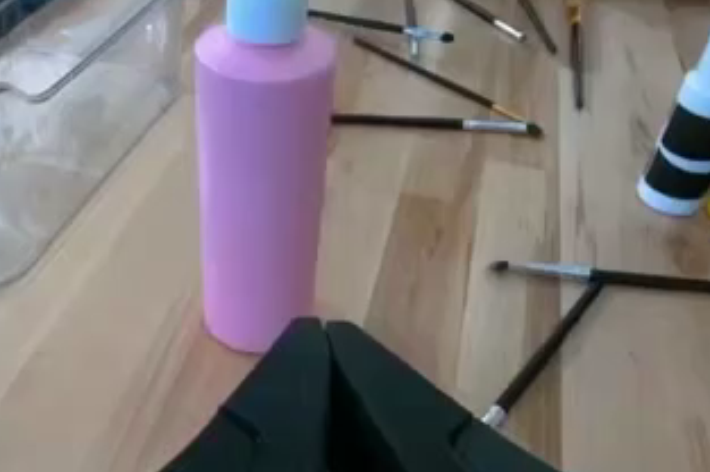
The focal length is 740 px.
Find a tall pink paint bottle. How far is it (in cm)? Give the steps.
Pixel: (264, 166)
Endpoints: (198, 153), (325, 153)
Size in the image = 325 − 198 = 127 px
Physical size ≈ 4.7 cm
Distance from the camera = focal length × physical size / size in the image = 740 × 4.7 / 127 = 27.4 cm
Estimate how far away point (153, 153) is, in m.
0.442
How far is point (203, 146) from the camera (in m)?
0.274
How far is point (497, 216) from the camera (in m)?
0.402
